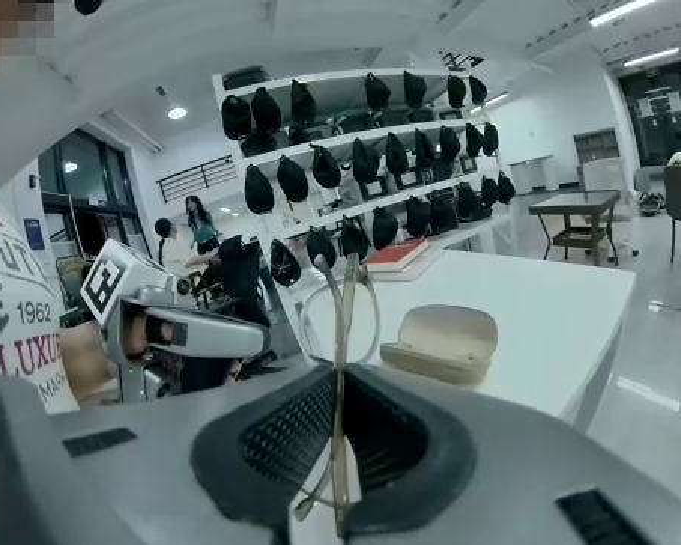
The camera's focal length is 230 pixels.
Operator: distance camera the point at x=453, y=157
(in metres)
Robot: 1.37
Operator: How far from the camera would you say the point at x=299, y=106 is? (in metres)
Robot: 1.00
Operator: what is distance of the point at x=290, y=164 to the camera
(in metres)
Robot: 1.05
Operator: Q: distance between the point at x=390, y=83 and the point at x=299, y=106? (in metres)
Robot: 0.73
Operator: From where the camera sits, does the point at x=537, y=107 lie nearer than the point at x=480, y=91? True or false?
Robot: false
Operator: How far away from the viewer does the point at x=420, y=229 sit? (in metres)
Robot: 1.35
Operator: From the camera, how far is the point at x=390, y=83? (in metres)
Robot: 1.22
